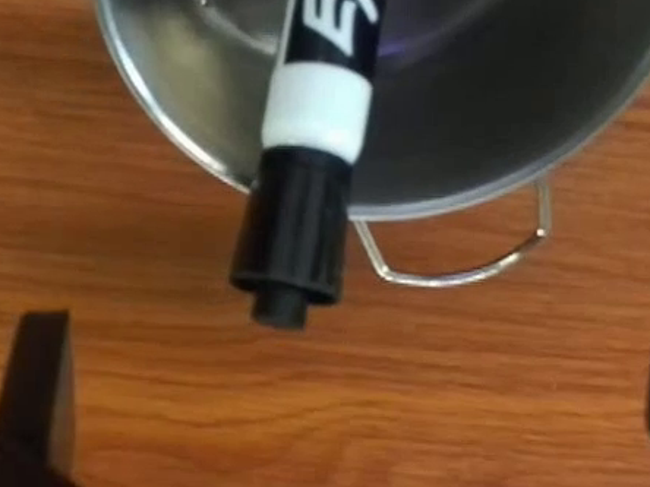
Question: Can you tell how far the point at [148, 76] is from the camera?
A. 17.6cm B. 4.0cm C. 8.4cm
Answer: A. 17.6cm

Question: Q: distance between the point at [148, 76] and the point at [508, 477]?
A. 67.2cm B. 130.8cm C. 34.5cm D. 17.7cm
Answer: D. 17.7cm

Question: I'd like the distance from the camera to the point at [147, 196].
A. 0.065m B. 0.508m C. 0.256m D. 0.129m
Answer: C. 0.256m

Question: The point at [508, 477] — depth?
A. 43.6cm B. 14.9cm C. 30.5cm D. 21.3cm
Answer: C. 30.5cm

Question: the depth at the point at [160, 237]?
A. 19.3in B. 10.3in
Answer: B. 10.3in

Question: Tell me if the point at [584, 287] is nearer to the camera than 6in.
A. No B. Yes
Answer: A. No

